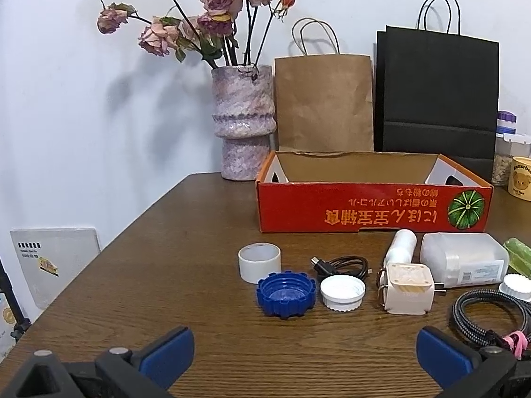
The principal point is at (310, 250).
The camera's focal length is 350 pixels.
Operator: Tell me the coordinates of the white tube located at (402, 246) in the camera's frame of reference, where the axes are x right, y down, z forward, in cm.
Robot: 10.5, 0.3, 37.0
